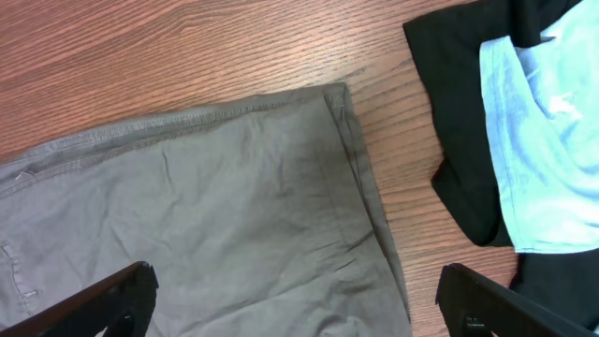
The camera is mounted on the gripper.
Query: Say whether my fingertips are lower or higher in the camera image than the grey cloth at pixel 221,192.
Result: The fingertips are lower in the camera image.
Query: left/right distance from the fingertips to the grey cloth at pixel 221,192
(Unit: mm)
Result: The TCP must translate sideways to align with the grey cloth at pixel 221,192, by 81 millimetres left.
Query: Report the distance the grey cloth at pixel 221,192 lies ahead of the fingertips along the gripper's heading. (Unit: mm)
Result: Looking down the gripper's axis, the fingertips are behind the grey cloth at pixel 221,192 by 208 millimetres.
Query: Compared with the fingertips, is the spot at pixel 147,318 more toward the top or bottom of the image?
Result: The spot at pixel 147,318 is nearer the bottom of the image than the fingertips.
